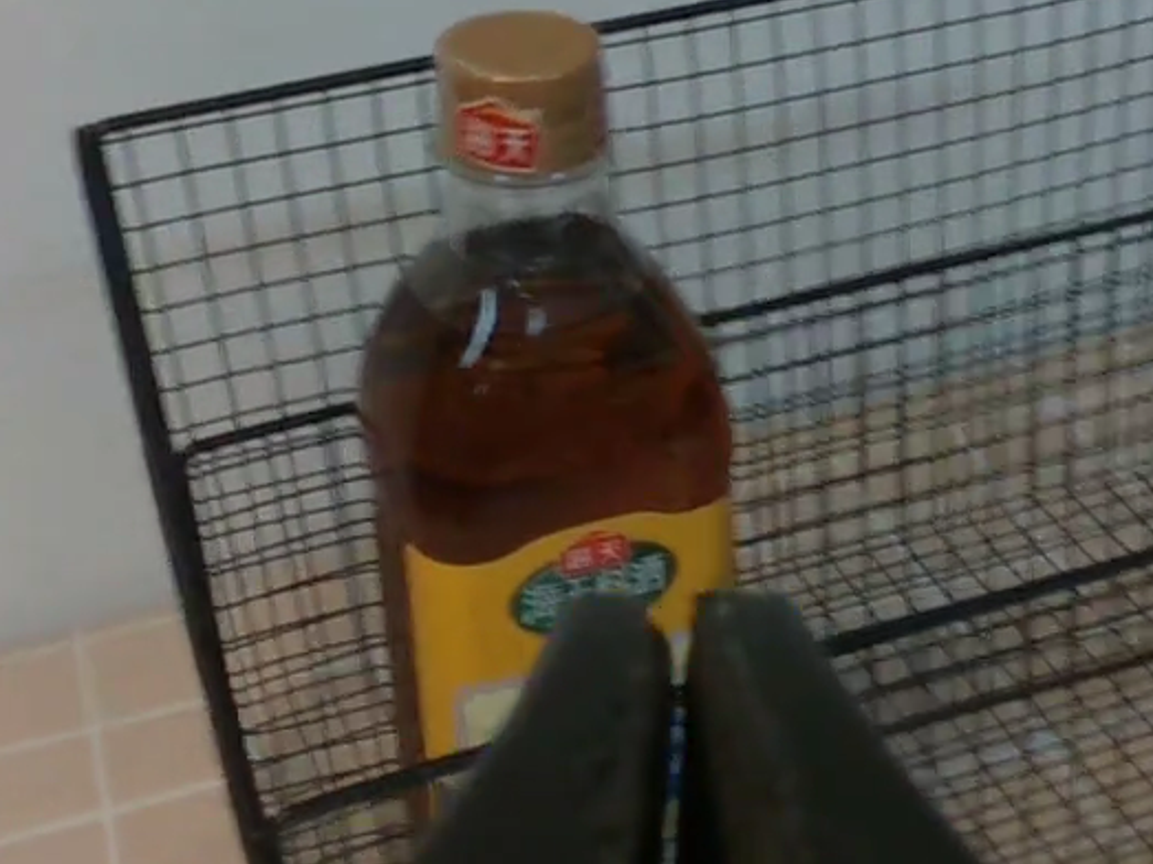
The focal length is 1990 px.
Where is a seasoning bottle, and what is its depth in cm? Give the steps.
Location: (543, 397)
Edge pixels: (359, 399), (711, 352)
Apparent size = sqrt((711 - 359)**2 + (399 - 352)**2) = 355 px
Real size ~ 7.5 cm
Distance = focal length * real size / apparent size = 1990 * 7.5 / 355 = 42.0 cm
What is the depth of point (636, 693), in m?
0.100
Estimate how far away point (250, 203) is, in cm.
62.1
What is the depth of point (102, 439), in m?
0.672
